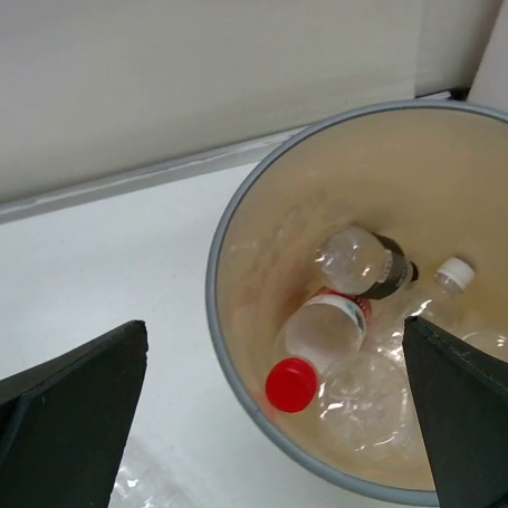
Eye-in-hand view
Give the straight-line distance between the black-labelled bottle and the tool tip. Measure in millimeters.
233mm in a straight line.

